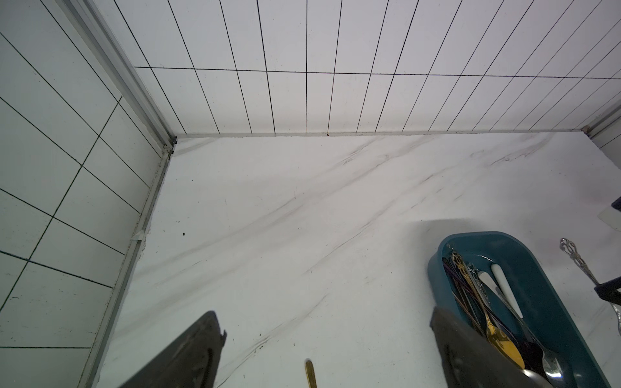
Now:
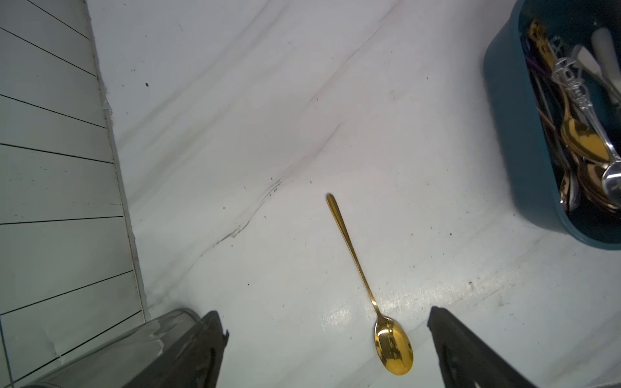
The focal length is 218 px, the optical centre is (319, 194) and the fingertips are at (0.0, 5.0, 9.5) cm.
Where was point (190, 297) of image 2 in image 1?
out of view
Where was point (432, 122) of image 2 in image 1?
[395, 307]
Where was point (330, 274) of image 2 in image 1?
out of view
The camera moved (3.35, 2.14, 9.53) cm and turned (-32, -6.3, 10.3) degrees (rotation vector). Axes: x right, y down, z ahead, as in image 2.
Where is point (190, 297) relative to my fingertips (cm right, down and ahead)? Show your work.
Same point in image 1: out of view, so can't triangulate
Depth by eye ≈ 28.4 cm
Right of the camera ≈ -17.0 cm
Down from the camera ≈ 12.7 cm
Offset = (right, down, depth) - fingertips = (-17.0, 12.7, 28.4) - (0.0, 5.0, 9.5) = (-17.0, 7.7, 18.9) cm
Would closing now pinch that exact spot? no
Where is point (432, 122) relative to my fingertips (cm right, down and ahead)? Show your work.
Same point in image 1: (395, 307)
Lens distortion: small, but non-square pixels can throw off triangulation
Depth by eye ≈ 26.7 cm
Right of the camera ≈ 13.7 cm
Down from the camera ≈ -8.3 cm
Offset = (right, down, depth) - fingertips = (13.7, -8.3, 26.7) - (0.0, 5.0, 9.5) = (13.7, -13.3, 17.2) cm
Would closing now pinch that exact spot? no
